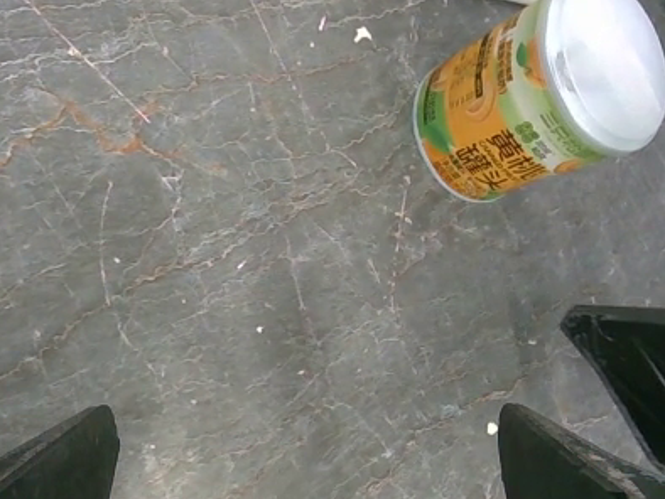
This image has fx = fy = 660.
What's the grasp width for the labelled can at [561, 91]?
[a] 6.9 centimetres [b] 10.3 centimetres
a
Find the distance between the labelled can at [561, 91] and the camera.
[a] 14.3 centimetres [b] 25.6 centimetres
b
